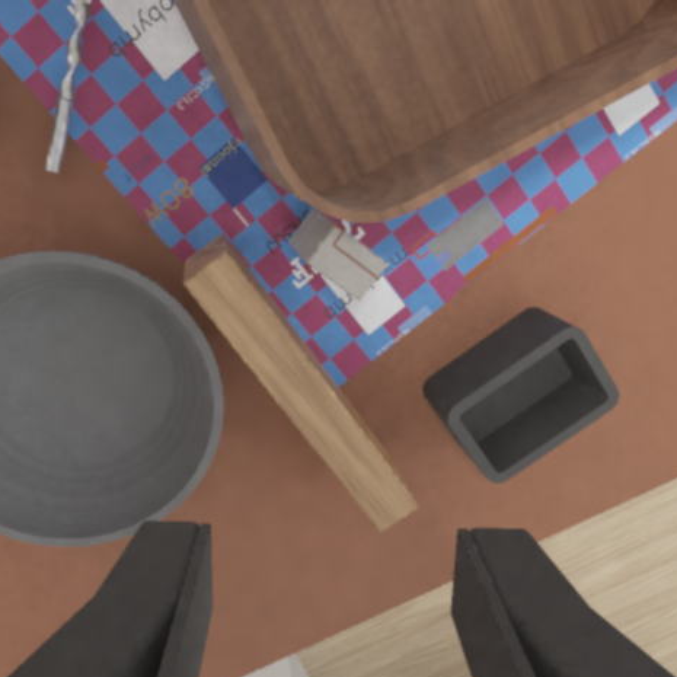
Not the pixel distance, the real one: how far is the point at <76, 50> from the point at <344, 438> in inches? 8 inches
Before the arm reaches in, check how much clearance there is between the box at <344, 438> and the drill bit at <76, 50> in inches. 3 inches
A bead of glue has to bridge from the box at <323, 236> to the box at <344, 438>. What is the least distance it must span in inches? 1 inch
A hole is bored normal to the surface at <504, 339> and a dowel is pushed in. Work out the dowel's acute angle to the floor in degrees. 0 degrees
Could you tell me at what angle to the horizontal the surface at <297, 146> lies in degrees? 0 degrees
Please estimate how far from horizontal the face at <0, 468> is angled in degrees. 57 degrees
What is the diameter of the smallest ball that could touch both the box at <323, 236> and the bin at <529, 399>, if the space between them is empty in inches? 3 inches
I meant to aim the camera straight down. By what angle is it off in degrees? 20 degrees
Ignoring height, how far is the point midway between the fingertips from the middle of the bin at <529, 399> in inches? 6 inches
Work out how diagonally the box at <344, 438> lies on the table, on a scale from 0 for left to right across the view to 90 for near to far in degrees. 56 degrees
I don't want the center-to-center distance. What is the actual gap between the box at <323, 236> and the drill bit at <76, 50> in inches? 4 inches
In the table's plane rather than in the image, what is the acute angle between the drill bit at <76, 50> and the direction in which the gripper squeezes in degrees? 74 degrees
